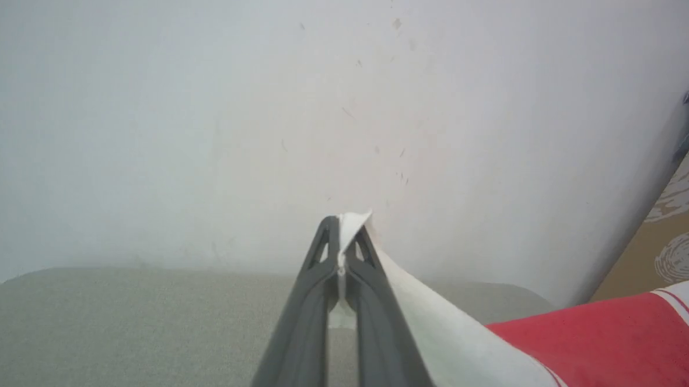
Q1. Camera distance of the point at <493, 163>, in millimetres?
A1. 718 millimetres

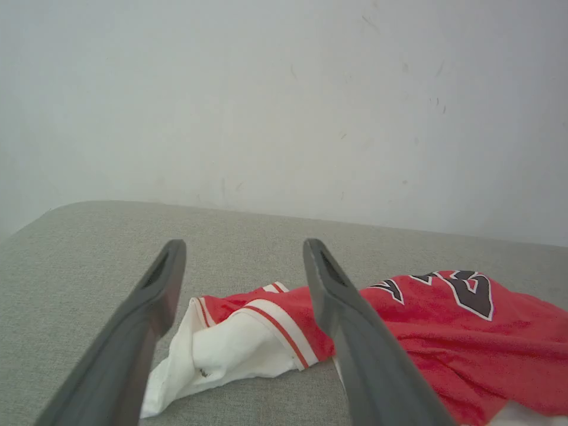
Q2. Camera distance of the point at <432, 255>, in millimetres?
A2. 439 millimetres

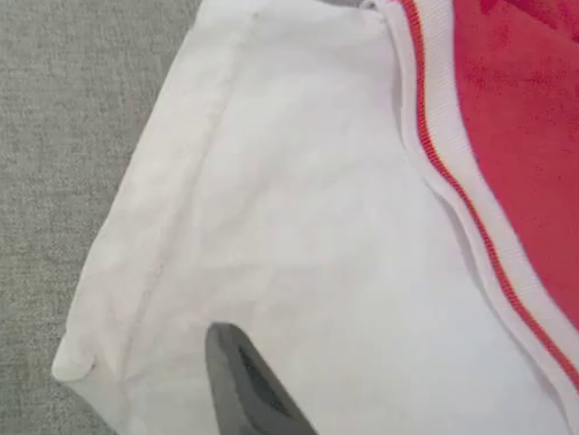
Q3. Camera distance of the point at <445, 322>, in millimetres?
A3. 156 millimetres

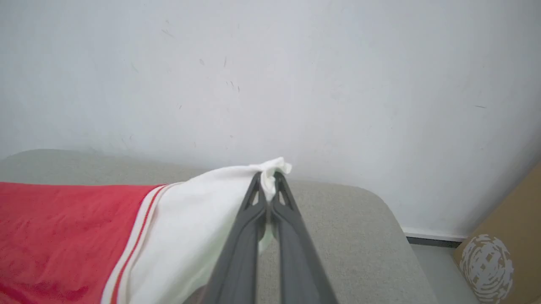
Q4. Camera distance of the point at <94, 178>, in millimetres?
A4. 497 millimetres

